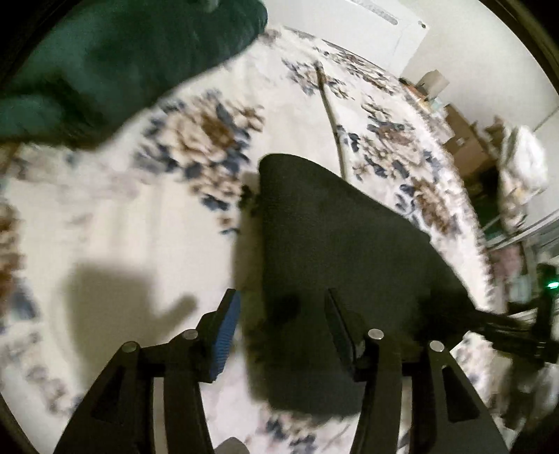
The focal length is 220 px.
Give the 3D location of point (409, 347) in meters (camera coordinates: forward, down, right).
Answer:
(0.067, 0.046, 0.054)

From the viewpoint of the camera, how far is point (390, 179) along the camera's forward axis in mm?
318

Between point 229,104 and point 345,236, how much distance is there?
0.240m

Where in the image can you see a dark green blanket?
[115,56]

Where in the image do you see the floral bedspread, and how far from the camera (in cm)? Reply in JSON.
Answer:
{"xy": [105, 224], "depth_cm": 15.4}

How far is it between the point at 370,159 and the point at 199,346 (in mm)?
358

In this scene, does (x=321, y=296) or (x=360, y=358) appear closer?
(x=360, y=358)

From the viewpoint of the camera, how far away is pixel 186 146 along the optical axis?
0.699 feet

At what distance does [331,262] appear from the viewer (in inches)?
7.00

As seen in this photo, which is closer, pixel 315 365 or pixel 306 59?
pixel 315 365

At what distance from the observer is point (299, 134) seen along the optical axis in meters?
0.282

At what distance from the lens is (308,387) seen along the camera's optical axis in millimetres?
130

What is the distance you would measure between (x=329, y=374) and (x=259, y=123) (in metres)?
0.296

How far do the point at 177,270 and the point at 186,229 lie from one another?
3.8 centimetres

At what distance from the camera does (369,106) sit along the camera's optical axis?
16.56 inches

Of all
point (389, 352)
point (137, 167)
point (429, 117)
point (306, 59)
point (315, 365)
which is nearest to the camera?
point (389, 352)

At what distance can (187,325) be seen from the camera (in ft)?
0.511

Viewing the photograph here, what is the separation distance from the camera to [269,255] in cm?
17.0

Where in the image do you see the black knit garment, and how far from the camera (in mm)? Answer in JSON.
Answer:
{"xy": [335, 251], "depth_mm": 183}

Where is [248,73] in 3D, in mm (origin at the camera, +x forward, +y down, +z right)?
(310, -301, -53)
